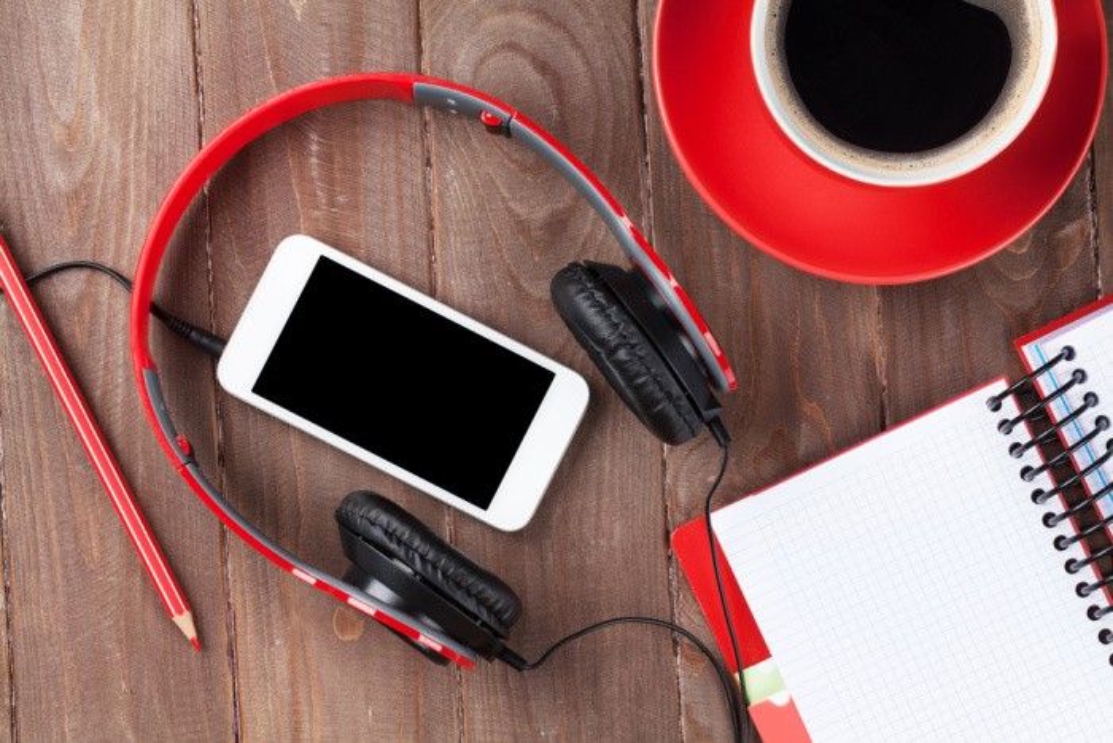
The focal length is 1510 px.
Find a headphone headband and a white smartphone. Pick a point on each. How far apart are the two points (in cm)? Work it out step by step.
Headphone headband: pixel (331, 97), depth ~ 53.7 cm
White smartphone: pixel (404, 382), depth ~ 54.6 cm
Difference in the image plane ~ 10.4 cm
Depth difference = 54.6 - 53.7 = 0.9 cm
Straight-line distance = sqrt(difference in the image plane**2 + depth difference**2) = sqrt(10.4**2 + 0.9**2) = 10.4 cm
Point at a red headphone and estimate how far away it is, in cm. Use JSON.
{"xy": [584, 298], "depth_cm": 49.4}
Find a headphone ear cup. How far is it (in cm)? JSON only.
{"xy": [428, 559], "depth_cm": 50.9}
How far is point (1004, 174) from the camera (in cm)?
46.3
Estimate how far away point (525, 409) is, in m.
0.546
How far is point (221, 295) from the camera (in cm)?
55.7
